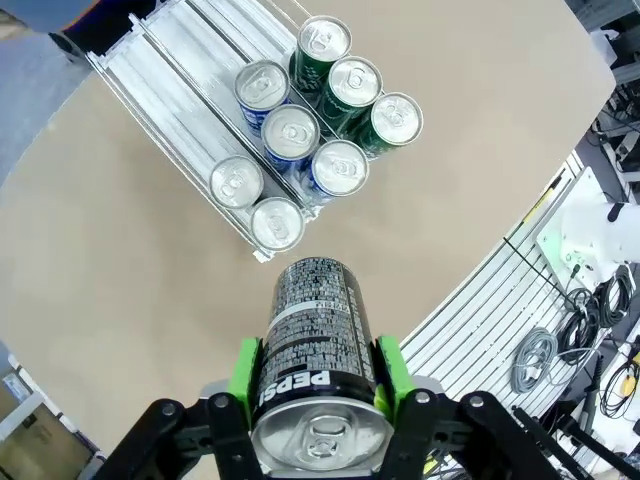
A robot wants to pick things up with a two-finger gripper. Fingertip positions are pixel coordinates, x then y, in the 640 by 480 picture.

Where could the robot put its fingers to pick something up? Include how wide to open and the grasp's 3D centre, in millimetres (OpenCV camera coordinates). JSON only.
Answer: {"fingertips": [[237, 223], [278, 183]], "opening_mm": 57, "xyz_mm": [-64, -40, 355]}

